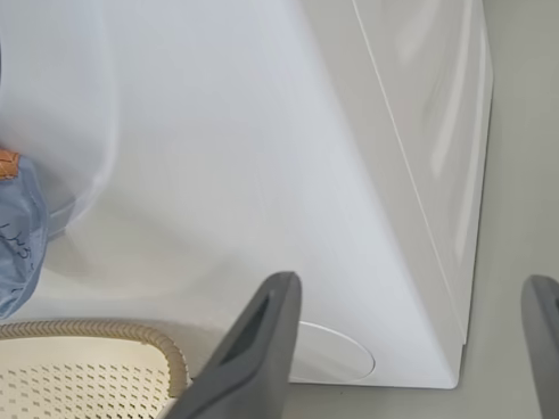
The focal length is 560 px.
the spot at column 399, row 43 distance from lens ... 30.0 cm
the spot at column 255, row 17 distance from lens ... 21.1 cm
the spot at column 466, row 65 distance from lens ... 47.6 cm
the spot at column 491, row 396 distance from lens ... 42.1 cm
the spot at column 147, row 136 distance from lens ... 28.2 cm
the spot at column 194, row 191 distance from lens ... 30.8 cm
